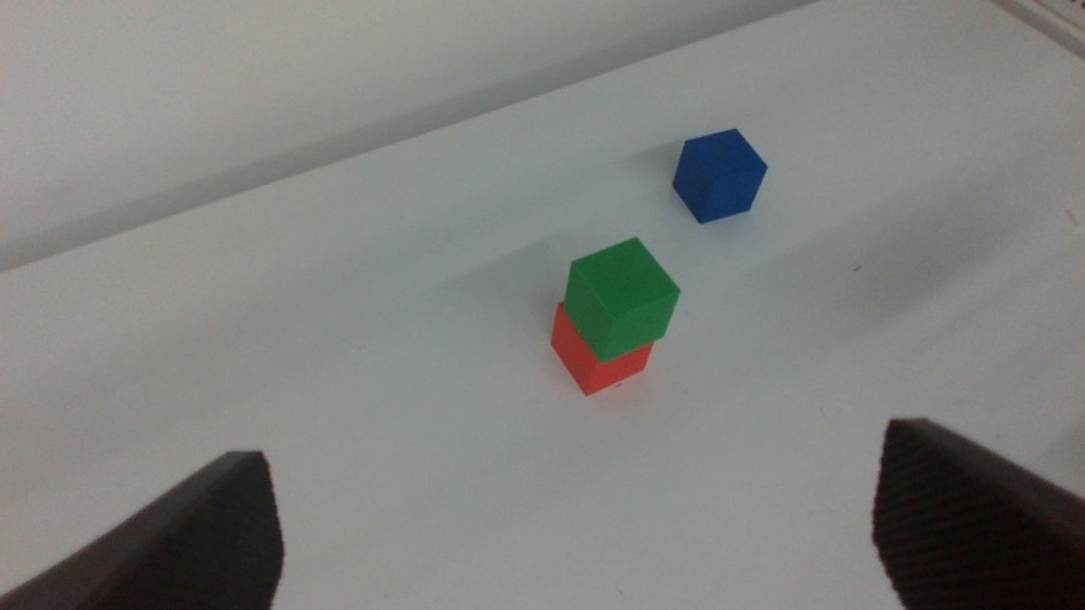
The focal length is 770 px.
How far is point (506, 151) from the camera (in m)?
0.670
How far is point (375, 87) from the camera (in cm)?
67.3
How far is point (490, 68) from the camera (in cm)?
72.3
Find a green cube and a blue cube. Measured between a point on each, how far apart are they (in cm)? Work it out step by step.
Green cube: pixel (619, 290), depth ≈ 46.2 cm
Blue cube: pixel (721, 166), depth ≈ 61.3 cm
Gap across the image ≈ 13.9 cm
Depth gap = 61.3 - 46.2 = 15.1 cm
Total distance = √(gap across the image² + depth gap²) = √(13.9² + 15.1²) = 20.5 cm
